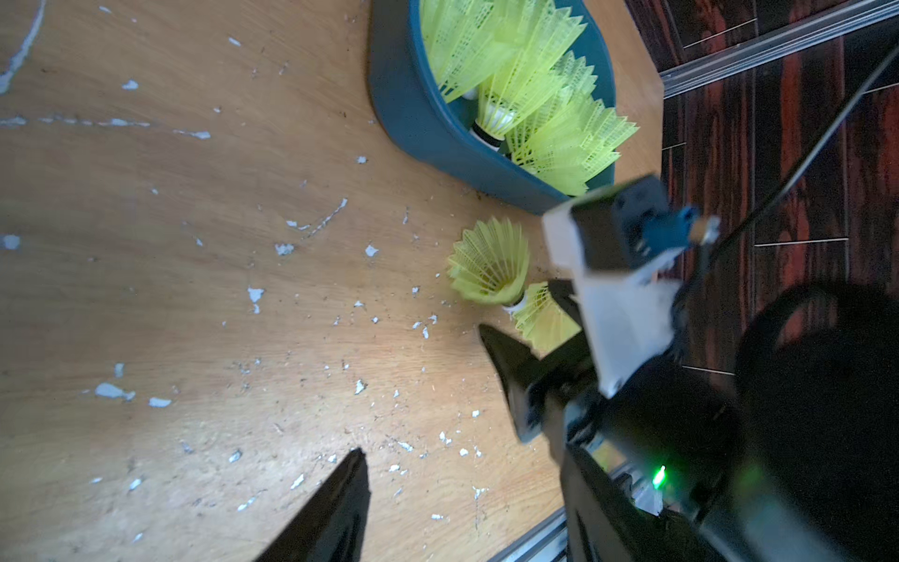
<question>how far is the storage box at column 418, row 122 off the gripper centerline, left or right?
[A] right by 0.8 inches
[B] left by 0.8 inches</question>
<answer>B</answer>
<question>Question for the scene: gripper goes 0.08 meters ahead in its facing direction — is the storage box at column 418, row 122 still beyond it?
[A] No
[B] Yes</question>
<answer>B</answer>
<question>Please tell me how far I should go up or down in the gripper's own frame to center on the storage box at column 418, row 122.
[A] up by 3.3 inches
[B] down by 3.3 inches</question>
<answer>A</answer>
